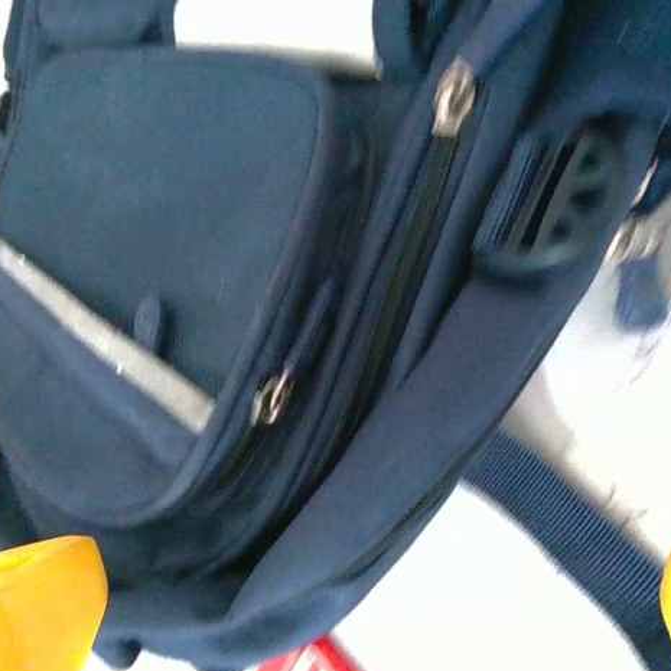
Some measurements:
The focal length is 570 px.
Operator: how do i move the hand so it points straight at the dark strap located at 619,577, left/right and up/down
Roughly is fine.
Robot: 3 inches right; 2 inches down.
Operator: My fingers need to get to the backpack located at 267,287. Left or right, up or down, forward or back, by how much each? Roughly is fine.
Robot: 1 inch left; 1 inch up; 3 inches forward.
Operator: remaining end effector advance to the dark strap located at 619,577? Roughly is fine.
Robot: About 2 inches.
